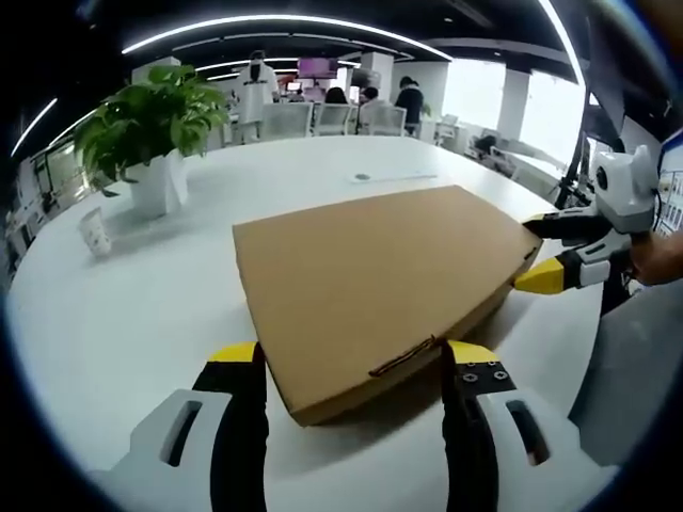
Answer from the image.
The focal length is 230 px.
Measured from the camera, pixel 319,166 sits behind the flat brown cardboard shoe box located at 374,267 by 44.6 cm.
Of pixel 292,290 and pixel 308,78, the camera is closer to pixel 292,290.
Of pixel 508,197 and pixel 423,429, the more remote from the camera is pixel 508,197.
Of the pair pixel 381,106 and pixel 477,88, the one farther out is pixel 477,88.
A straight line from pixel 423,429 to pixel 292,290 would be 15.4 cm long.
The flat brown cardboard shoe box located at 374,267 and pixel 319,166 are 51.3 cm apart.
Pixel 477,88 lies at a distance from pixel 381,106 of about 340.9 cm.
